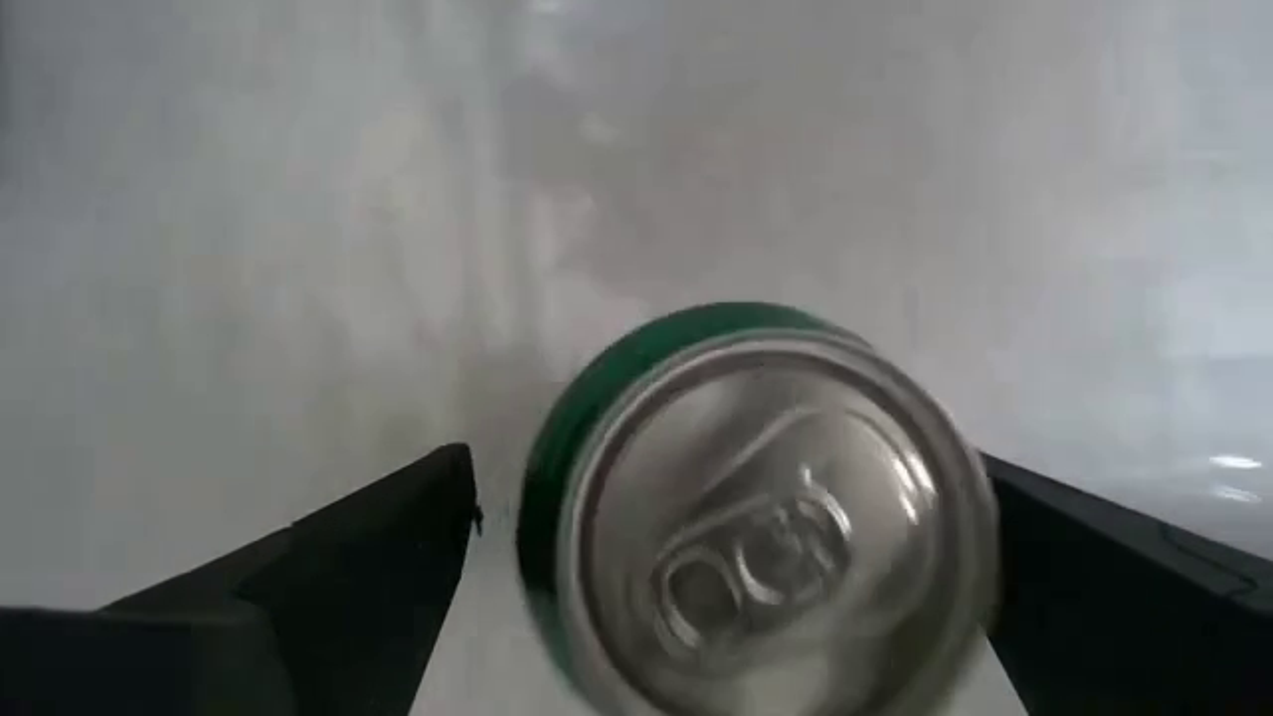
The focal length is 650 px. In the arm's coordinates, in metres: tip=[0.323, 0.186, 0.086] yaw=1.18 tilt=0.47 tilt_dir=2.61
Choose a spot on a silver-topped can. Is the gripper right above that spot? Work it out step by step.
Silver-topped can: pixel (758, 543)
Spot straight below the gripper: (709, 469)
Offset right in the image ≈ 0.003 m
Offset up in the image ≈ -0.009 m
Image right, in the arm's axes = (cos(yaw), sin(yaw)) = (cos(1.18), sin(1.18)) = (0.381, 0.925)
Image up, in the arm's axes = (-sin(yaw), cos(yaw)) = (-0.925, 0.381)
Move = offset right × image right + offset up × image up = 0.003 × (0.381, 0.925) + (-0.009) × (-0.925, 0.381) = (0.009, -0.001) m
New position = tip + move = (0.323, 0.186) + (0.009, -0.001) = (0.332, 0.185) m
Length of the move = √(0.009² + (-0.001)²) = 0.009 m
Lined up (within 0.02 m)? 0.009 < 0.02, so yes
